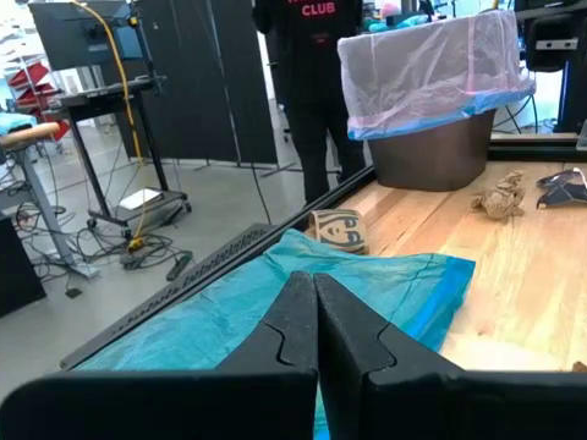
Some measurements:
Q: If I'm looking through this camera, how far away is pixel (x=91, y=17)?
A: 228.5 cm.
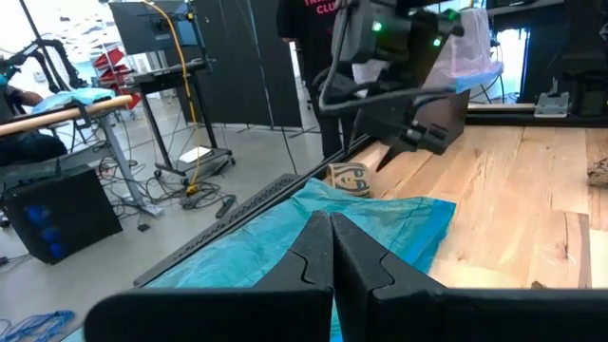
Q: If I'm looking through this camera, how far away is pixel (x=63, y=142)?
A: 203.3 cm.
